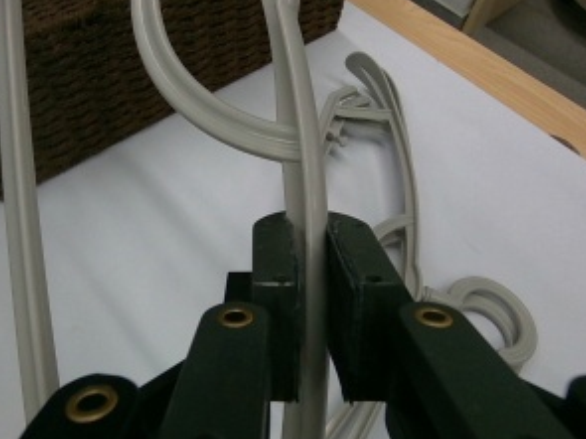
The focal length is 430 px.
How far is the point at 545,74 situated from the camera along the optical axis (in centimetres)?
148.0

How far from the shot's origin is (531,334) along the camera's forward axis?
0.298 meters

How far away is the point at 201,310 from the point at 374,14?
1.371ft

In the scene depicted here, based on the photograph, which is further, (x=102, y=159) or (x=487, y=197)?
(x=487, y=197)

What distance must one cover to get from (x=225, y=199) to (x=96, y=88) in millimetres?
123

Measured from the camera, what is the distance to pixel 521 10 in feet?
5.475

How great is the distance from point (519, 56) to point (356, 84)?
1.370 m

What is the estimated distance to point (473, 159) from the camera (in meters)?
0.392

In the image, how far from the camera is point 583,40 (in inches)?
63.14

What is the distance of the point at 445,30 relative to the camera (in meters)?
0.527

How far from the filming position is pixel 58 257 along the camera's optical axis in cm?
29.6

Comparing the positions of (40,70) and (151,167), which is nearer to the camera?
(40,70)

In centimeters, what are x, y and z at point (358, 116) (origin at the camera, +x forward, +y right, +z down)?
(36.8, 5.5, -8.7)

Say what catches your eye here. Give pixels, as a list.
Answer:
- bar (300,213)

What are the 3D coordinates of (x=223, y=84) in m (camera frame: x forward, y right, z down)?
(0.398, -0.065, -0.125)

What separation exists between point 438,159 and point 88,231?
0.966ft

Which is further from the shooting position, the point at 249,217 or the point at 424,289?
the point at 249,217

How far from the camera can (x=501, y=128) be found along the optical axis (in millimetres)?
417
